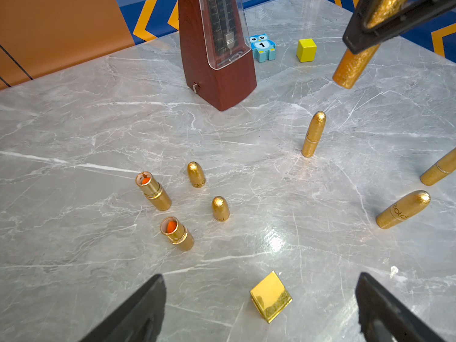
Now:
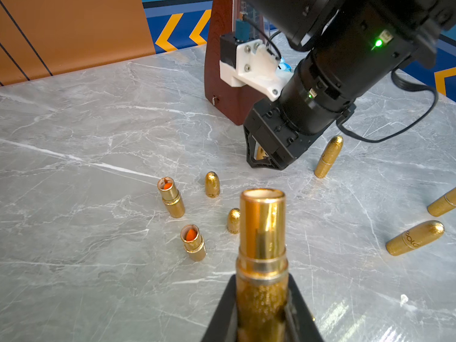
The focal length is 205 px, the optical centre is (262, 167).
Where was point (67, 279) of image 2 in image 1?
[61, 279]
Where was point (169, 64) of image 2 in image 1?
[148, 55]
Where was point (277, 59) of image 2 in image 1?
moved
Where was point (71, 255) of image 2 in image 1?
[63, 256]
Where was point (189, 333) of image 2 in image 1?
[180, 320]
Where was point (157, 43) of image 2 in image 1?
[134, 33]
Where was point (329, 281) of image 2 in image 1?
[317, 260]
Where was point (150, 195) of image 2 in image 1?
[136, 191]
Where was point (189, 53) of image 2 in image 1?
[169, 41]
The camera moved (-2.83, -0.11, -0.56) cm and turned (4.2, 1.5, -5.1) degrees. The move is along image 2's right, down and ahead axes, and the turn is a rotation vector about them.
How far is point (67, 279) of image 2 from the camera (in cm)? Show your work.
In image 1: (61, 279)
Lens distortion: small, but non-square pixels can throw off triangulation
Depth by eye ≈ 20.3 cm
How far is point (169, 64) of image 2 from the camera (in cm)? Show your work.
In image 1: (148, 55)
Lens distortion: small, but non-square pixels can throw off triangulation
Depth by eye ≈ 43.7 cm
